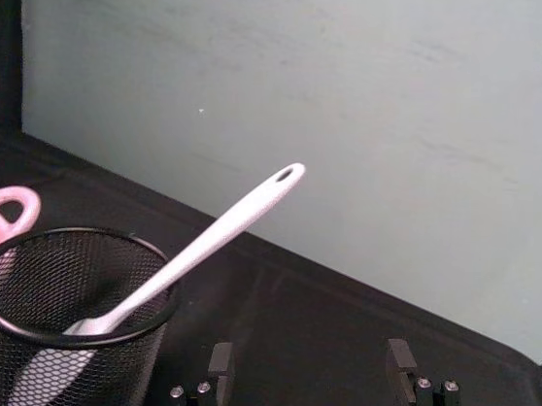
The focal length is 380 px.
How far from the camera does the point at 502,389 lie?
36.0cm

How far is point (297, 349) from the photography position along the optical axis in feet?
1.08

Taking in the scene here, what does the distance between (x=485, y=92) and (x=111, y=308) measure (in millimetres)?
641

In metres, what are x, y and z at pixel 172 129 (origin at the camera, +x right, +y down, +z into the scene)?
(-0.204, -0.152, 0.803)

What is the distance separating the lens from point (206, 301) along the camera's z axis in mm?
347

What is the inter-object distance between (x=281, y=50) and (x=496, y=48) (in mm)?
353

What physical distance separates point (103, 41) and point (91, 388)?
2.553 ft

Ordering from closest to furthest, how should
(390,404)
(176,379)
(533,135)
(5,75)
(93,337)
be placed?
(93,337) < (176,379) < (390,404) < (533,135) < (5,75)

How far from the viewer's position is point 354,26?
643 millimetres

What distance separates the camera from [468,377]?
1.182 ft

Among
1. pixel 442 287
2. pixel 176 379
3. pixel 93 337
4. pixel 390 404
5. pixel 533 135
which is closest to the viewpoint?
pixel 93 337

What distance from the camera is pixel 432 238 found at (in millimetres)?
723

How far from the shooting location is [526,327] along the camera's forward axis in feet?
2.38

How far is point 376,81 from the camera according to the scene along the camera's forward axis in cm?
66.1

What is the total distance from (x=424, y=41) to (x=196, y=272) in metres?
0.53

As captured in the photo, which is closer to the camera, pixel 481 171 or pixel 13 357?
pixel 13 357

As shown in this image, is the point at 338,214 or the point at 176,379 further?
the point at 338,214

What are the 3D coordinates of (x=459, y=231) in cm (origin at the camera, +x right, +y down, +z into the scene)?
(35.5, 5.4, 70.4)

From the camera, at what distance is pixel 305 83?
2.279ft

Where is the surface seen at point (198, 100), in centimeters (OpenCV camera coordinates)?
(-14.2, -20.2, 76.5)

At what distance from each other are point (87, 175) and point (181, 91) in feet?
1.17

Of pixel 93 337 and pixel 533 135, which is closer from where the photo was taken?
pixel 93 337

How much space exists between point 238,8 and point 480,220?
0.58m
